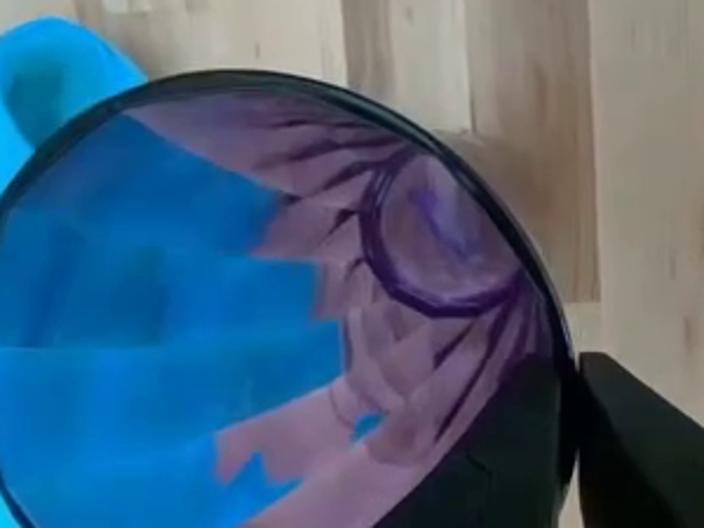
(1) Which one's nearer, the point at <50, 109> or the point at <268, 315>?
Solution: Checking the point at <50, 109> against the point at <268, 315>, the one with less depth is the point at <268, 315>.
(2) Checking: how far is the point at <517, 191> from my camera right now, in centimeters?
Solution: The range from the camera to the point at <517, 191> is 27.6 centimeters.
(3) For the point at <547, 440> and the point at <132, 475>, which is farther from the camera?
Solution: Between the point at <547, 440> and the point at <132, 475>, the one lying at greater depth is the point at <132, 475>.
